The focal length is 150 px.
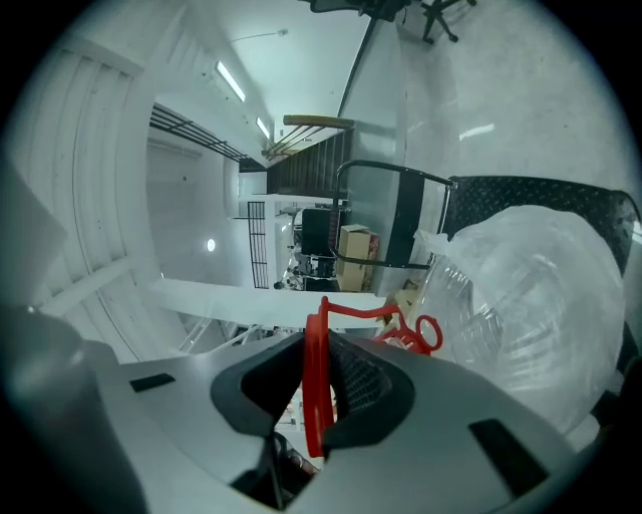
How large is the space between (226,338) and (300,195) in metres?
2.53

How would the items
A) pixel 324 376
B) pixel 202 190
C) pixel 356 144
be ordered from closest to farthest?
pixel 324 376
pixel 356 144
pixel 202 190

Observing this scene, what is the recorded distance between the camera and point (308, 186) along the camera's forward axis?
366.2 centimetres

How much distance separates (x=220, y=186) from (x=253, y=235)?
284.3 centimetres

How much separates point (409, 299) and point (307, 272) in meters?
2.76

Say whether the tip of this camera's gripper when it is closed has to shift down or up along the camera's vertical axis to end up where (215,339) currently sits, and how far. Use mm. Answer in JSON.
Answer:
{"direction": "down", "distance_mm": 741}

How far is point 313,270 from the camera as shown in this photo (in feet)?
11.38

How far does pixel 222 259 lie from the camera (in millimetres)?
6846

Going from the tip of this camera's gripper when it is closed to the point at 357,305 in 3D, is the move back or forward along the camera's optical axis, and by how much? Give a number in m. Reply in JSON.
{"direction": "forward", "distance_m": 1.158}

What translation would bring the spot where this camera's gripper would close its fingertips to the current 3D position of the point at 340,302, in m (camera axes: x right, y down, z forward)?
(0.206, 0.313, 1.176)

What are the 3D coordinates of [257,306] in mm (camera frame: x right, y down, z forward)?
(-510, 392, 1213)

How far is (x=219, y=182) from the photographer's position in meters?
5.82

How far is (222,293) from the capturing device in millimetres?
1252

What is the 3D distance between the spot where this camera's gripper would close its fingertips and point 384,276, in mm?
1293

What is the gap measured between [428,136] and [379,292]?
137.8 cm

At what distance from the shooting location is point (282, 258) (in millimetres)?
7765

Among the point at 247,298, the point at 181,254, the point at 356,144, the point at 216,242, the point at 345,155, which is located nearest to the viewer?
the point at 247,298

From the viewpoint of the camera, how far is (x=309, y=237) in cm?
259.3

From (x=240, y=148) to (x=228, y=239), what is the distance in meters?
5.05

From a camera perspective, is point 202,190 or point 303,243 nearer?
point 303,243

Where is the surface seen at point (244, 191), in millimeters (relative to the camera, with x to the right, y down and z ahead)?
(-4136, -3916, 7680)

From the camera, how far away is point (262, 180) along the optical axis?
7382 mm

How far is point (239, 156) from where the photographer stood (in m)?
4.47

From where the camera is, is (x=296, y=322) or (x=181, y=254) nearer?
(x=296, y=322)

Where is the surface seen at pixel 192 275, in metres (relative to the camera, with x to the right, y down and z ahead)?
(-5.055, 0.606, 5.103)

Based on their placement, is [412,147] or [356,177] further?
[356,177]

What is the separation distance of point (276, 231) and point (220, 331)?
6321mm
